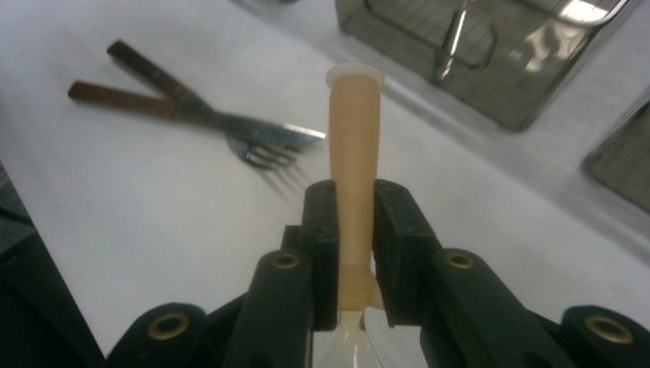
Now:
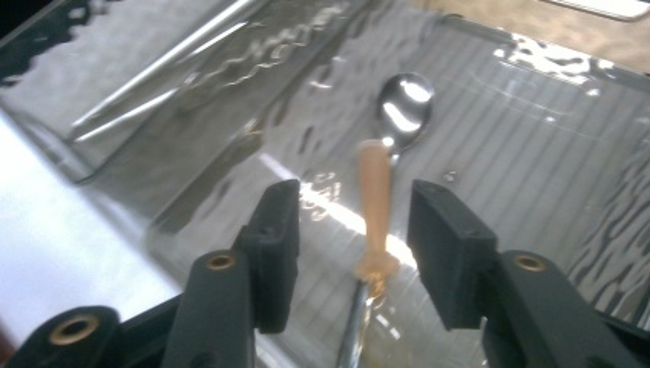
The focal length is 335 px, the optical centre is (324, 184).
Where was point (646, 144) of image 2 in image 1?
out of view
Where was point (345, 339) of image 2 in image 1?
[437, 61]
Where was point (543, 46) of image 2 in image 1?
out of view
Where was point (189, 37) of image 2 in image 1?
out of view
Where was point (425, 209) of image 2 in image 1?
on the gripper
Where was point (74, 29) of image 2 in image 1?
out of view
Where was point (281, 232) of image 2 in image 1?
on the gripper
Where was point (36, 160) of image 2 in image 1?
out of view
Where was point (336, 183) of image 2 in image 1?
out of view
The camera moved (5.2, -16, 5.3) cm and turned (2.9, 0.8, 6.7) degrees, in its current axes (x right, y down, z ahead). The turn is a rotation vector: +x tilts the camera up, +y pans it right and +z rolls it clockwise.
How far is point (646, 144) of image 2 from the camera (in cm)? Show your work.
Same point in image 1: out of view, so can't triangulate
Estimated depth ≈ 18.3 cm
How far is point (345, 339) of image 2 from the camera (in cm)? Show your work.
Same point in image 1: (437, 61)
Lens distortion: small
With the camera's turn undone = (437, 61) rotated by (-2.9, -0.8, -6.7) degrees = (416, 69)
Parallax in y = 69 - 339 = -270 px
Pixels from centre = 69 - 184 = -115 px
Depth = (focal length · move down - pixels from centre · move ahead) / parallax = (335 · (-16) - (-115) · 5.3) / (-270) = (-5360 - (-609.5)) / (-270) = -4750.5 / (-270) = 17.6 cm
